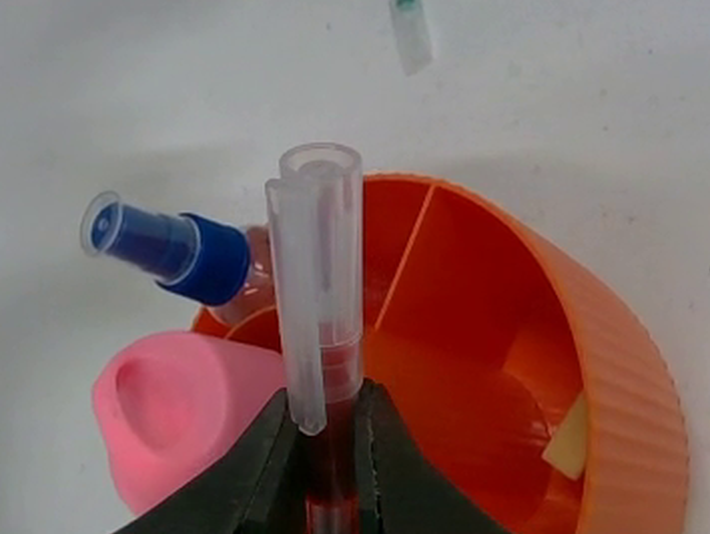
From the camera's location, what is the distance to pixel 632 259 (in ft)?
0.887

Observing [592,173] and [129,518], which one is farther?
[129,518]

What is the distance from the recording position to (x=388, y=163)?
1.166 ft

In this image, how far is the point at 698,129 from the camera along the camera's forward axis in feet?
0.880

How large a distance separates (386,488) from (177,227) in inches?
4.94

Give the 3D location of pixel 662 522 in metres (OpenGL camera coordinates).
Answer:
(0.080, -0.066, -0.200)

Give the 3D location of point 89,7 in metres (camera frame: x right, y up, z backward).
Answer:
(-0.195, 0.190, -0.589)

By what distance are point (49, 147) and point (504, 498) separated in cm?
46.8

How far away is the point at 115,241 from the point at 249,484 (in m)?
0.109

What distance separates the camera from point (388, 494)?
0.090m

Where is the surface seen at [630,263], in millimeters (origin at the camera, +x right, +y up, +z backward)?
(95, 1, -271)

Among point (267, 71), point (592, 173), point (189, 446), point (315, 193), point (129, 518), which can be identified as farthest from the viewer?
point (267, 71)

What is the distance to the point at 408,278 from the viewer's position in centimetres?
21.2

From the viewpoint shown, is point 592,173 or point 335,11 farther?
point 335,11

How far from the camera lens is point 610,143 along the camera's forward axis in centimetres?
28.8

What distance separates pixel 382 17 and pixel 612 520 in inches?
11.01

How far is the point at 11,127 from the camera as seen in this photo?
2.031ft

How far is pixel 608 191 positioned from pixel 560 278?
0.114 meters

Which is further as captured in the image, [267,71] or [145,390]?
[267,71]

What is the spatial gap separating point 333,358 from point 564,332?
144 millimetres

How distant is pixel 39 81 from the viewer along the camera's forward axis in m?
0.609

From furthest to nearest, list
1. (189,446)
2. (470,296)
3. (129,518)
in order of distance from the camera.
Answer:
1. (129,518)
2. (470,296)
3. (189,446)

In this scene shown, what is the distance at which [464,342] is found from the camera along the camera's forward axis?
0.237 metres
